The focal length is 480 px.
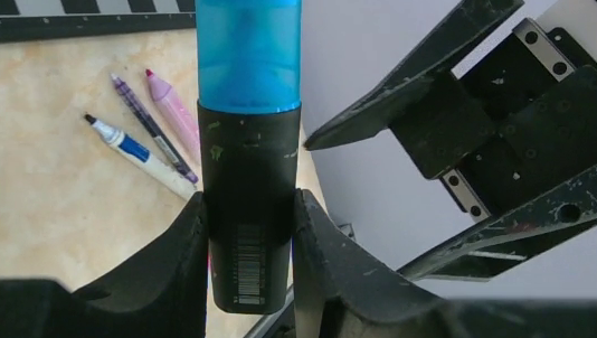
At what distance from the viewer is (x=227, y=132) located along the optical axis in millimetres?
122

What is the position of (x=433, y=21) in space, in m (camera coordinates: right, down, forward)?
(0.185, -0.205, 0.677)

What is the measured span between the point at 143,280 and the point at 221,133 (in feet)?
0.17

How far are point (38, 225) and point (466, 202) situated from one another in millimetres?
248

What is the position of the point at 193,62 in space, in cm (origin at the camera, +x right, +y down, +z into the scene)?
(-10.6, -10.8, 47.4)

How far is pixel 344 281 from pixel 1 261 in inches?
9.67

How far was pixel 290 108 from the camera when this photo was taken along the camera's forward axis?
0.12 metres

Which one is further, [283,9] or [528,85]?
[528,85]

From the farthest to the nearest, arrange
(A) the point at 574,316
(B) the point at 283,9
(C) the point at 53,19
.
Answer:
(C) the point at 53,19 → (B) the point at 283,9 → (A) the point at 574,316

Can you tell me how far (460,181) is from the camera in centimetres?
27.4

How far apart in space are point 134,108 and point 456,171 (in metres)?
0.24

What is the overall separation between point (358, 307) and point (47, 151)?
0.940 feet

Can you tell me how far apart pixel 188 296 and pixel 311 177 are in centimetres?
61.9

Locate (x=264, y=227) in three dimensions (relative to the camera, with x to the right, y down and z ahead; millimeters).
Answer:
(-10, 16, 139)

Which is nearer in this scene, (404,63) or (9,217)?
(404,63)

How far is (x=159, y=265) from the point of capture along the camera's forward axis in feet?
0.29

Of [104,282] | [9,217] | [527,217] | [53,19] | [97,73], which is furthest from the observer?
[97,73]

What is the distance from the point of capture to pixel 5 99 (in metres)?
0.27

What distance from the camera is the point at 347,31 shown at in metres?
0.72

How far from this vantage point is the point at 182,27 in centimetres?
43.3

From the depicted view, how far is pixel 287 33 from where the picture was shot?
114 millimetres

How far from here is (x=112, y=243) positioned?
33.0cm
